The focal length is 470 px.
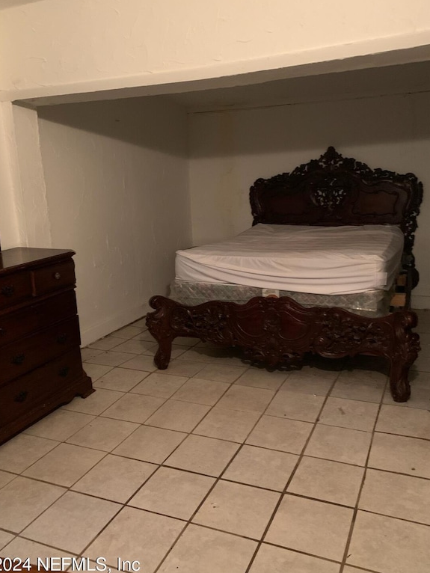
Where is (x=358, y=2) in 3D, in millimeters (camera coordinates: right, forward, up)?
(639, 2053, 1263)

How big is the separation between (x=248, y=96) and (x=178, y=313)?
2642mm

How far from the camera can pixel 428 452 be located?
2313mm

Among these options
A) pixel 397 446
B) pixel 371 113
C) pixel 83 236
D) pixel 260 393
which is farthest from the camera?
pixel 371 113

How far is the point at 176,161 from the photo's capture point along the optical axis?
5.30 m

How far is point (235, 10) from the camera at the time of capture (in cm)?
226

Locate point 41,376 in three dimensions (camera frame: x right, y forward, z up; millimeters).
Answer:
(-994, 2706, -516)

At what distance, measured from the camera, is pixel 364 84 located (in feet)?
14.4

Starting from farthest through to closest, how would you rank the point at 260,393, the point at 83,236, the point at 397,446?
the point at 83,236
the point at 260,393
the point at 397,446

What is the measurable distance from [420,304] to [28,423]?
150 inches

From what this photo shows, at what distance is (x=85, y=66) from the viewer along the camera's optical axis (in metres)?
2.65

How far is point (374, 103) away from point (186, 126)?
6.96 feet

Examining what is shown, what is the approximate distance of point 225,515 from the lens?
1.96 meters

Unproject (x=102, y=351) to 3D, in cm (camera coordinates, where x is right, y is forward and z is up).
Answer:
(-92, 386, -53)

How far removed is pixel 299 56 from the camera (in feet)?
7.23

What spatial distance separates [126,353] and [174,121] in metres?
2.80

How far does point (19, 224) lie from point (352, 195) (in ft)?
10.4

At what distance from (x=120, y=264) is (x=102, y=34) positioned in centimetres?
218

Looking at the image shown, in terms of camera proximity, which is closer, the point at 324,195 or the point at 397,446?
the point at 397,446

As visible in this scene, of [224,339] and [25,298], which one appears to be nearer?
[25,298]

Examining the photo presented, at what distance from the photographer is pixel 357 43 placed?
2.09 meters

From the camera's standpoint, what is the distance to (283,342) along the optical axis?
9.99 ft

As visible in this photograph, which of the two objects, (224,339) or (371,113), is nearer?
(224,339)
